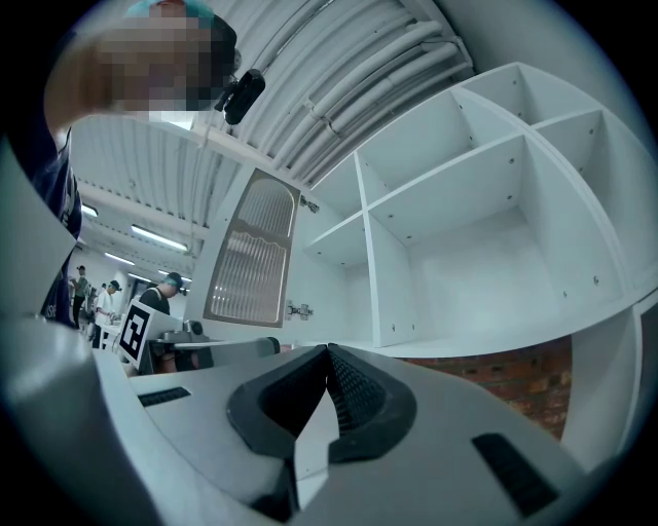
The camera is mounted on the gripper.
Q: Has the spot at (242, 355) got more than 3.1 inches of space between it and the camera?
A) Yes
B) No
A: A)
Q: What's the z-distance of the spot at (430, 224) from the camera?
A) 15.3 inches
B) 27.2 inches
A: A)
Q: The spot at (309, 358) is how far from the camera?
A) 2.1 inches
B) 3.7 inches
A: B)
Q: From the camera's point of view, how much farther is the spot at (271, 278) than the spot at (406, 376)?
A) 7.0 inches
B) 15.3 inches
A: B)
